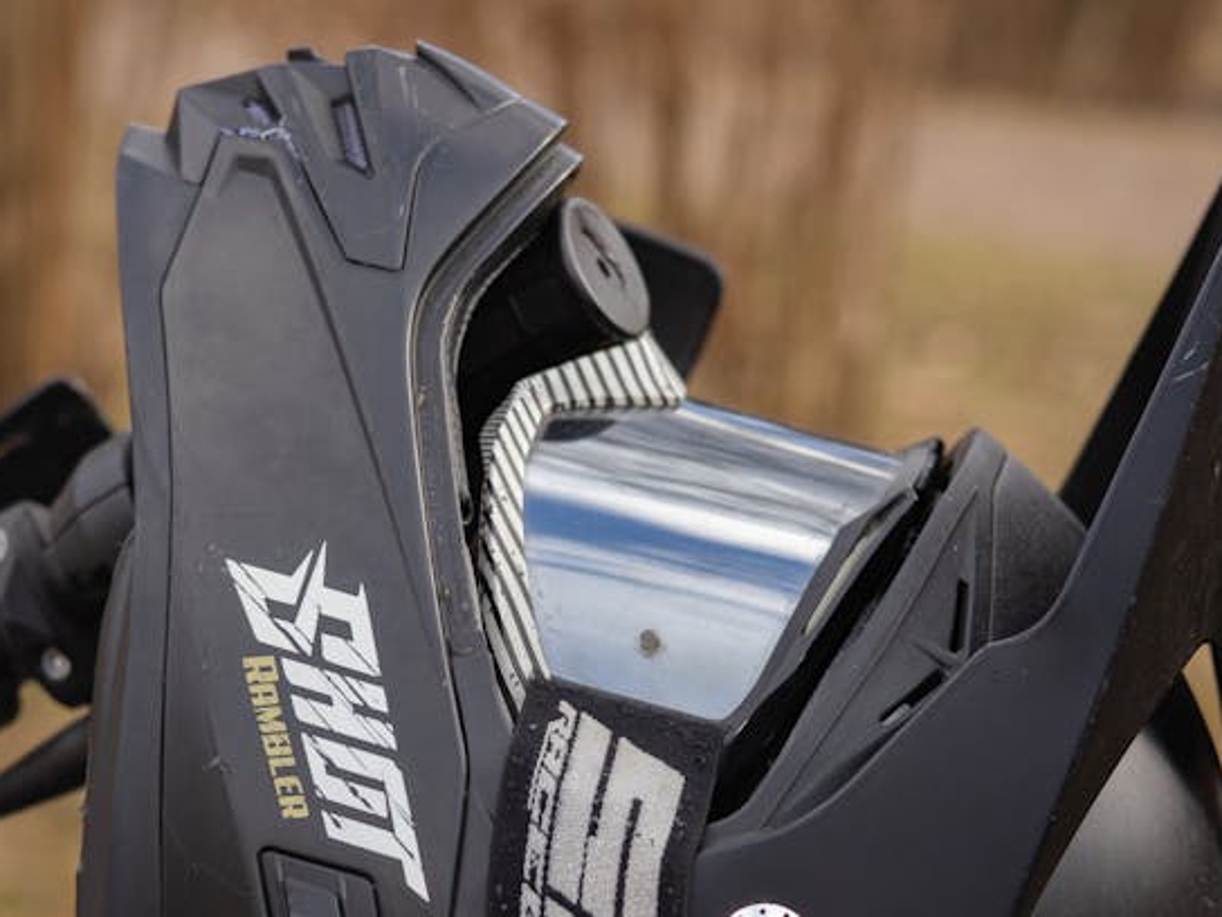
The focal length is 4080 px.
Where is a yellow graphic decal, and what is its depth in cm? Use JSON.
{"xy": [275, 736], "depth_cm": 90.2}
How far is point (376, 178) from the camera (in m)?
0.959
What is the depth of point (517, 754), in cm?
88.8
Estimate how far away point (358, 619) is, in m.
0.903
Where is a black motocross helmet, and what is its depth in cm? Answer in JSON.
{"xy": [641, 870], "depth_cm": 87.7}
